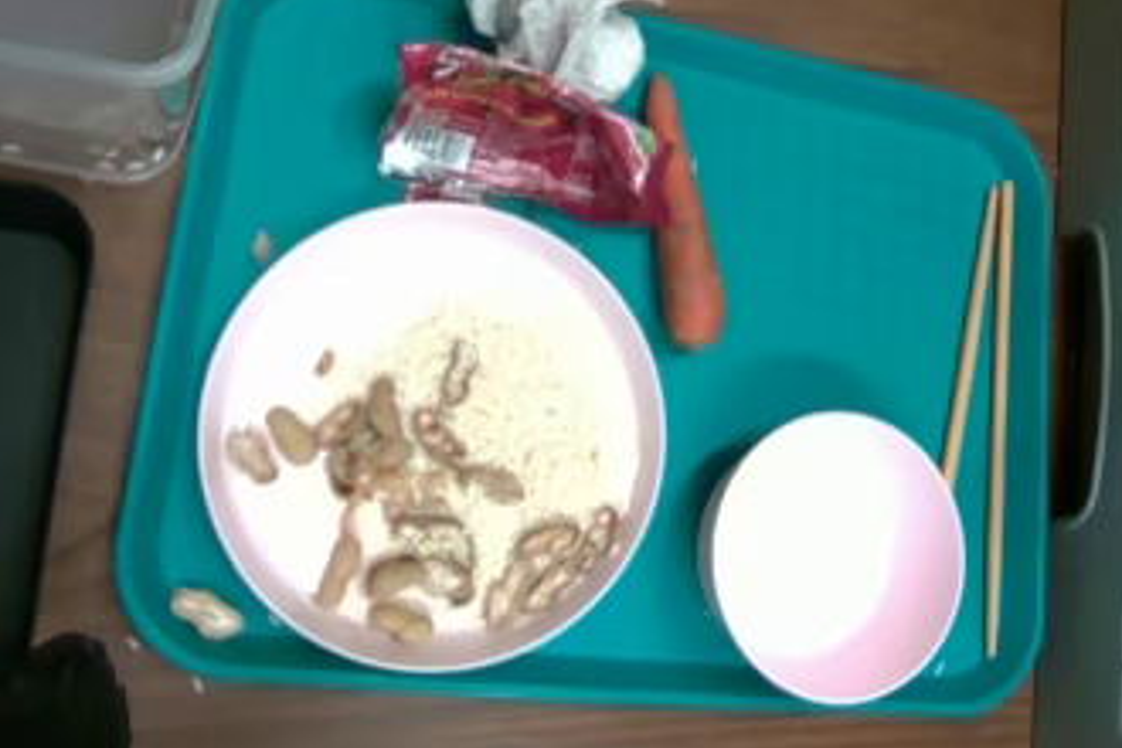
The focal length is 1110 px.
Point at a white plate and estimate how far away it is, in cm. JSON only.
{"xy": [413, 256], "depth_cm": 45.5}
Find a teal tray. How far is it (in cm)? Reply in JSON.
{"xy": [848, 154], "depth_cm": 55.6}
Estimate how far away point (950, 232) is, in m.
0.570
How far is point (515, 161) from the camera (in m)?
0.481
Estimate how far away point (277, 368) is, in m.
0.435
